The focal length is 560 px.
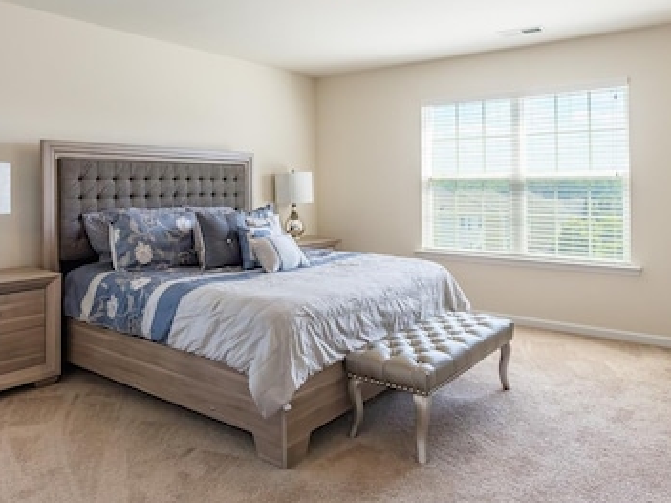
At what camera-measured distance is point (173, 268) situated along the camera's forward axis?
3.73 meters

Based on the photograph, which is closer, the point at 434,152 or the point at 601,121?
the point at 601,121

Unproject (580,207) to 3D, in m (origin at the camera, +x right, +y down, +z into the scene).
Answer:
(2.00, -0.38, 4.78)

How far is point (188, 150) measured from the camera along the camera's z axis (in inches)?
183

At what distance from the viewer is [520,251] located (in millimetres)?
5099

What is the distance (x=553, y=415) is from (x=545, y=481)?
72 cm

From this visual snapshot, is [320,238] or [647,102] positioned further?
[320,238]

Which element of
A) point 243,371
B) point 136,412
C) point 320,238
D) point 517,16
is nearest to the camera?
point 243,371

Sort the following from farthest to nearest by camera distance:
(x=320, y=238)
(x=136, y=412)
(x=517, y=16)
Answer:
(x=320, y=238)
(x=517, y=16)
(x=136, y=412)

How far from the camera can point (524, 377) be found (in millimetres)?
3815

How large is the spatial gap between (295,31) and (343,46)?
2.02ft

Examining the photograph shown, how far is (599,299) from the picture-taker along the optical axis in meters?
4.75

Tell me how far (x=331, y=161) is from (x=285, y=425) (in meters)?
3.95

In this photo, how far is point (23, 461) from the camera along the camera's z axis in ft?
8.56

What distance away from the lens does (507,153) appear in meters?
5.05

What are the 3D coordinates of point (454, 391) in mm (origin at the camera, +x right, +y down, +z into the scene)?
(707, 829, 3568)

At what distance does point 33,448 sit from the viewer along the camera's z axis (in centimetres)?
273

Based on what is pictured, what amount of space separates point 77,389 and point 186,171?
1.94 m

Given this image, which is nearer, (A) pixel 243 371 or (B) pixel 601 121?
(A) pixel 243 371

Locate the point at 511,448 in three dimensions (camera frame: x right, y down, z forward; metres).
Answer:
(0.83, 0.93, 2.85)

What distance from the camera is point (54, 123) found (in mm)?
3849

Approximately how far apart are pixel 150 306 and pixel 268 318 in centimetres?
88

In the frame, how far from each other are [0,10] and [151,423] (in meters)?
2.83
